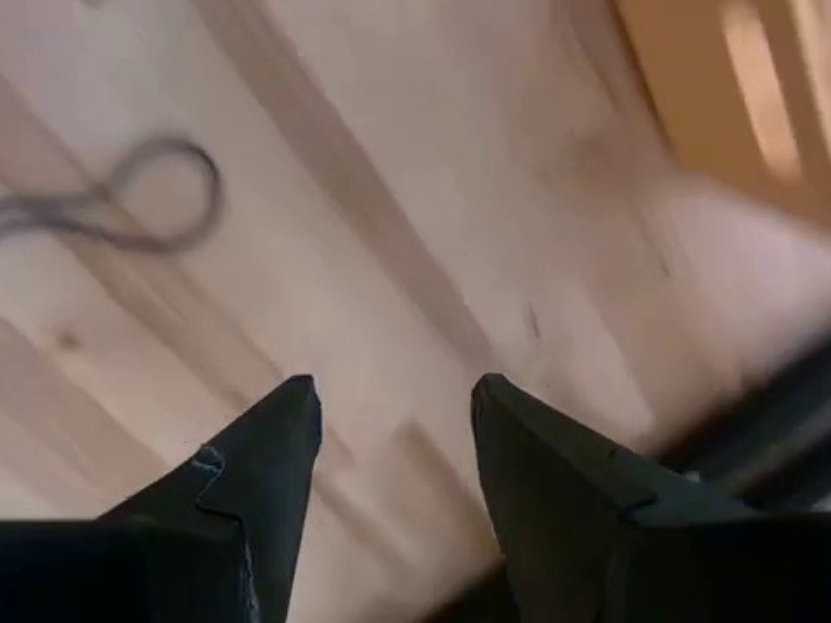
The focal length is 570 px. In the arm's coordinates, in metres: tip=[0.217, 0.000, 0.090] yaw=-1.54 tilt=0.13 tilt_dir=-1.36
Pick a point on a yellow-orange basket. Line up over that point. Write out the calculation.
Yellow-orange basket: pixel (769, 104)
Going straight down, the gripper lands at: (343, 263)
Offset right in the picture ≈ 0.107 m
Offset up in the picture ≈ 0.056 m
Picture right, in the arm's axes = (cos(yaw), sin(yaw)) = (cos(-1.54), sin(-1.54)) = (0.031, -1.000)
Picture up, in the arm's axes = (-sin(yaw), cos(yaw)) = (1.000, 0.031)
Move = offset right × picture right + offset up × picture up = 0.107 × (0.031, -1.000) + 0.056 × (1.000, 0.031) = (0.059, -0.105) m
New position = tip + move = (0.217, 0.000) + (0.059, -0.105) = (0.276, -0.105) m
Length of the move = √(0.059² + (-0.105)²) = 0.120 m
Already lined up (within 0.02 m)? 0.120 ≥ 0.02, so no
